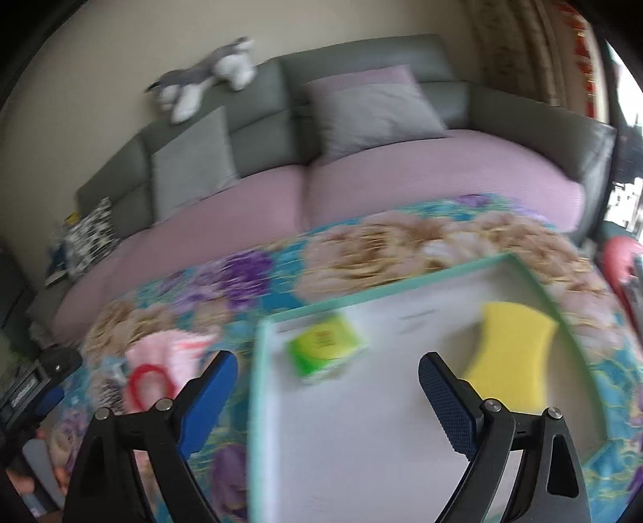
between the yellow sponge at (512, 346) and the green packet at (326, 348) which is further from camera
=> the green packet
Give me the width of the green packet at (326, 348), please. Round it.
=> roughly 6 centimeters
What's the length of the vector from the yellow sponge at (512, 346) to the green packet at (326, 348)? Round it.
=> roughly 16 centimeters
